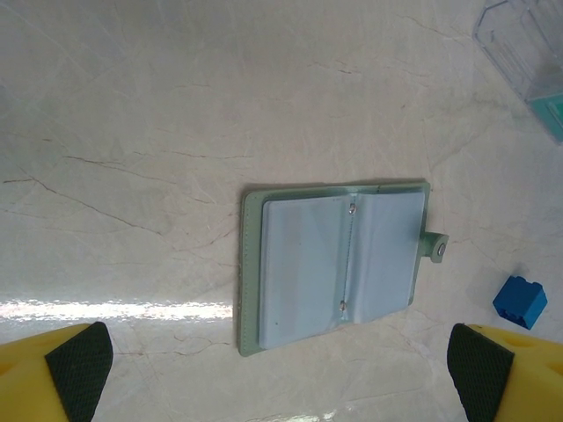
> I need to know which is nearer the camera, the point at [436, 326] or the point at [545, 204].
the point at [436, 326]
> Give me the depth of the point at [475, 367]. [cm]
approx. 8.1 centimetres
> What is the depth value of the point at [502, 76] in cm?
approx. 28.8 centimetres
